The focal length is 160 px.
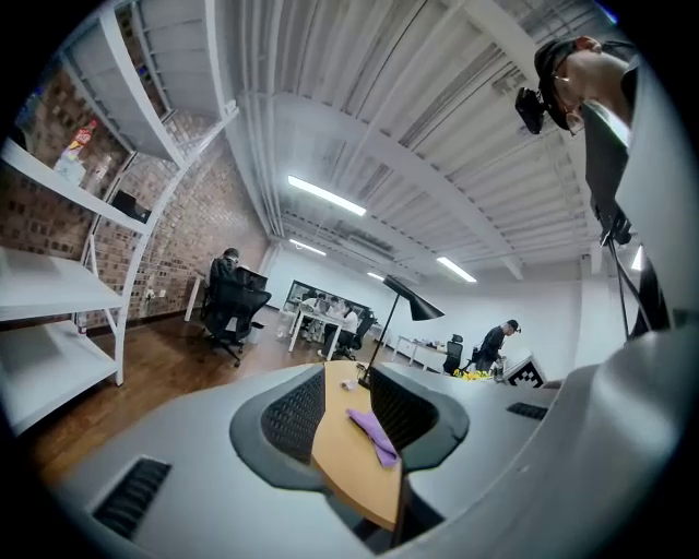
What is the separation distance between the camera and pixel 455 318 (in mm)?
4349

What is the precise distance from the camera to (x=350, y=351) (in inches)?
132.96

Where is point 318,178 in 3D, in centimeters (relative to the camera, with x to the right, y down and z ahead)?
(-62.1, -191.1, 280.3)

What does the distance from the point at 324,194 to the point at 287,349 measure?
2668mm

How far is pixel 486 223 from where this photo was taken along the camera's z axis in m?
2.209

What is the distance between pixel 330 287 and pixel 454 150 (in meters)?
5.344

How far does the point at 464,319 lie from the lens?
407.9 centimetres

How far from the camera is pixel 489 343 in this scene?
7.596ft

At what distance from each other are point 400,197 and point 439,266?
8.175 feet

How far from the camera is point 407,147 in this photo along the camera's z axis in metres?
1.680

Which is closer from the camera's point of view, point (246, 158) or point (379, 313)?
point (246, 158)

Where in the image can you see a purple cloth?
[374,431]

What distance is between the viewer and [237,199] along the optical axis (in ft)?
8.149

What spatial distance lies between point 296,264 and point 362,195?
3742mm

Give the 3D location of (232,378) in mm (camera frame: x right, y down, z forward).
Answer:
(-1173, 971, 1278)

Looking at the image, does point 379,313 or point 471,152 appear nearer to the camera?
point 471,152

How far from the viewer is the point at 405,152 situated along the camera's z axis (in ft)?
5.525
